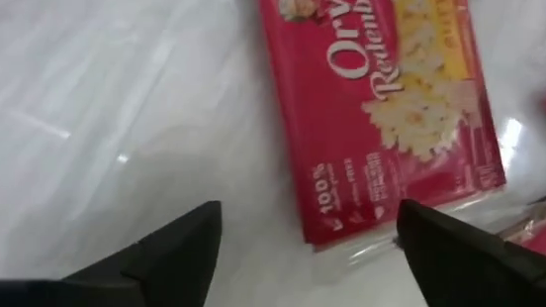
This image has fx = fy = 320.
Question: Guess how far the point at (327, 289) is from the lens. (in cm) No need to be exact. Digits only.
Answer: 13

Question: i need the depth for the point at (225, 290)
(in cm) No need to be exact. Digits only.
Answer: 12

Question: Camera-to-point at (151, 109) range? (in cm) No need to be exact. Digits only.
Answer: 12

